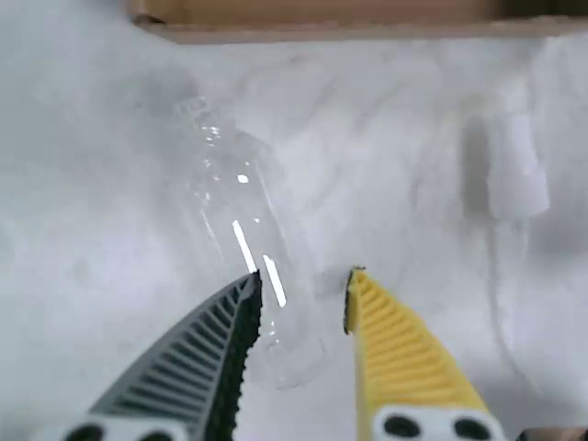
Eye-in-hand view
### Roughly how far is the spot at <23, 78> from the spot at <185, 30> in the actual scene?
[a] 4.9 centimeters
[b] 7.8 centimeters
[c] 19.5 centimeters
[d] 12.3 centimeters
[b]

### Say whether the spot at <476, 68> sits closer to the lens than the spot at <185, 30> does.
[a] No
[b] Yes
[a]

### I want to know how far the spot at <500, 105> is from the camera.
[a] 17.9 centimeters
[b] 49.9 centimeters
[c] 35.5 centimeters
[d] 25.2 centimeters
[a]

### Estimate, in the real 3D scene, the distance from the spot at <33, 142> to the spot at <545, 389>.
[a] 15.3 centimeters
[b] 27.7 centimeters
[b]

